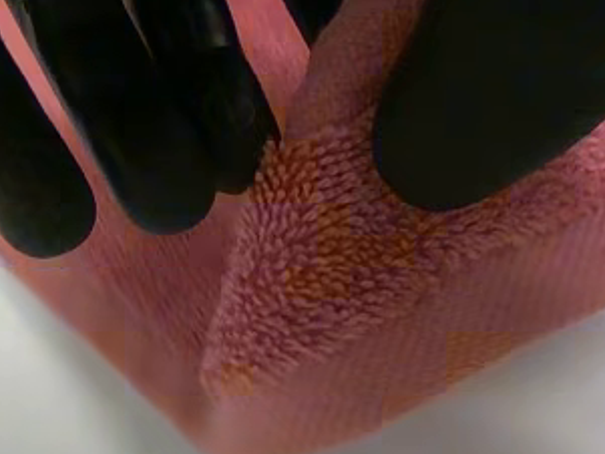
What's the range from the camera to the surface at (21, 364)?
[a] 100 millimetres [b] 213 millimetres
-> [b]
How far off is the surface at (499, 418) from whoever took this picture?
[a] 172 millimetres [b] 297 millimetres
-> [a]
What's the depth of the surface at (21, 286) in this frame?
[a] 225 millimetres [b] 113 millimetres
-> [a]
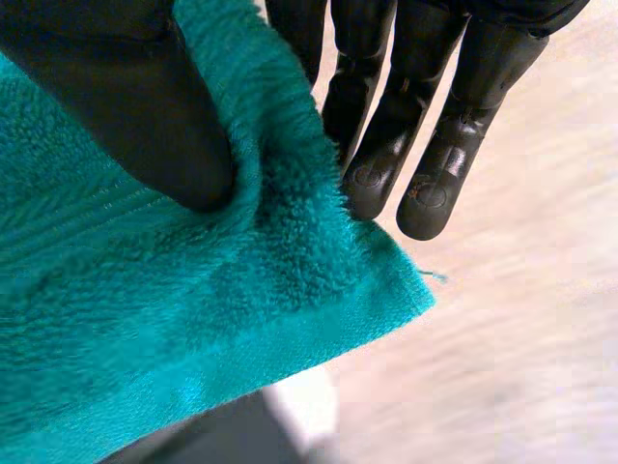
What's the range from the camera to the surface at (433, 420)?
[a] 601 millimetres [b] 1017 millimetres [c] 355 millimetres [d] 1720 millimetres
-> [a]
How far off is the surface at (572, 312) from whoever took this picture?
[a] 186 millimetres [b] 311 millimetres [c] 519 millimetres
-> [c]
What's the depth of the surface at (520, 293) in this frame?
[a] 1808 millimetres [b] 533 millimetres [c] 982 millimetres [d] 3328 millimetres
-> [b]
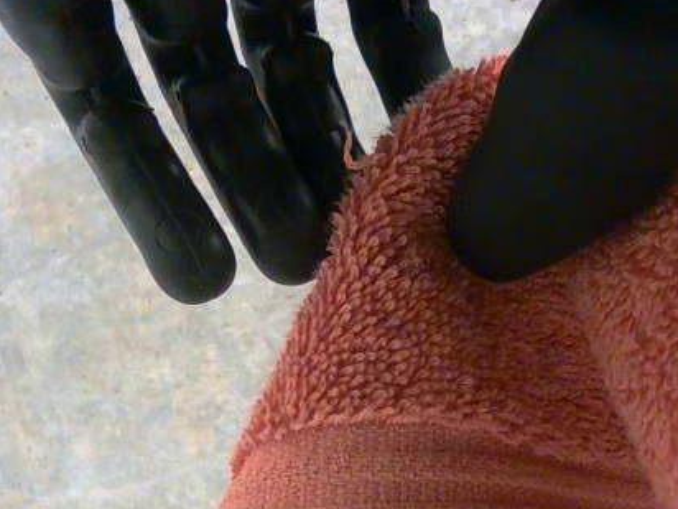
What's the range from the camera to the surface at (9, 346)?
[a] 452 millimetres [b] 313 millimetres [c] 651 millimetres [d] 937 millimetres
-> [c]
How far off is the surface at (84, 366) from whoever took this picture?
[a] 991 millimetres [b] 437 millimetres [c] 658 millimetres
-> [c]
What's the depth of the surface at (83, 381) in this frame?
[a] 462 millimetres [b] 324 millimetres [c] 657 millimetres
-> [c]
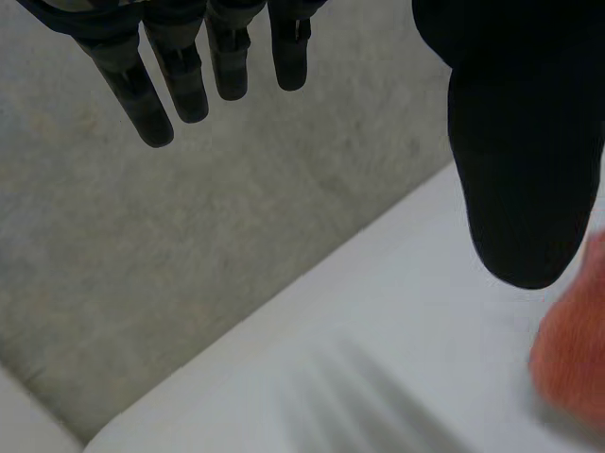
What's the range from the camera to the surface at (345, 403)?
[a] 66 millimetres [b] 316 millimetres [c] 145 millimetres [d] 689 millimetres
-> [b]
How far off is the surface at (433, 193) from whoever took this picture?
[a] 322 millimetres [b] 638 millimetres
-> [b]
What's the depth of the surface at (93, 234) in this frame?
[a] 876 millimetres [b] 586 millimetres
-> [b]
